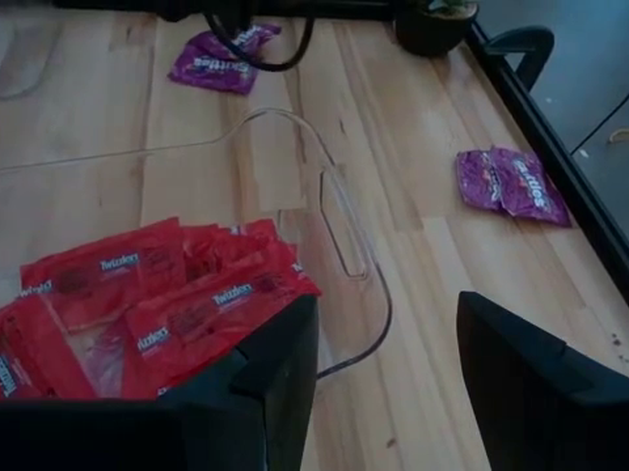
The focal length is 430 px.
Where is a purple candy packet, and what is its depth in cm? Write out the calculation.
Position in the image: (201, 71)
Edges: (176, 61), (251, 85)
Size in pixels = sqrt((251 - 176)**2 + (85 - 61)**2) = 79 px
True size ~ 8.4 cm
Distance = focal length * true size / size in pixels = 430 * 8.4 / 79 = 45.7 cm
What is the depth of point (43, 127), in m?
0.372
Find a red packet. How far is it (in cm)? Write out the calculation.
Position in the image: (96, 279)
Edges: (49, 298), (182, 256)
Size in pixels = sqrt((182 - 49)**2 + (298 - 256)**2) = 139 px
True size ~ 8.7 cm
Distance = focal length * true size / size in pixels = 430 * 8.7 / 139 = 26.9 cm
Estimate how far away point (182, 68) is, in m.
0.441
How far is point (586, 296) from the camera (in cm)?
35.3
